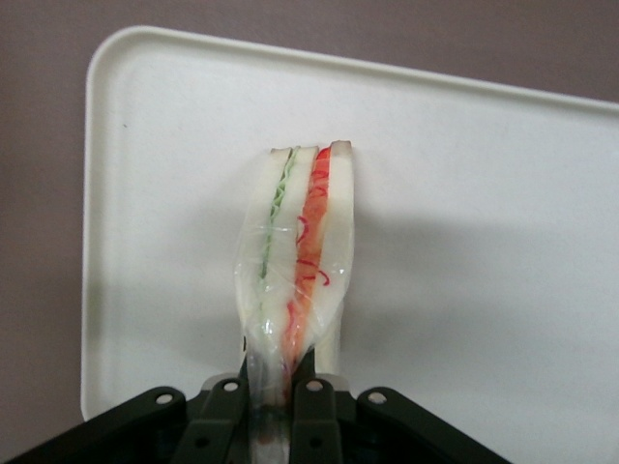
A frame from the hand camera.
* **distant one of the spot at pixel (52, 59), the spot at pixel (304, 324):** the spot at pixel (52, 59)
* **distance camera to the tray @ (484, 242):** 0.223 m
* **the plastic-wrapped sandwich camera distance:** 0.145 m
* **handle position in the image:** no handle in this image
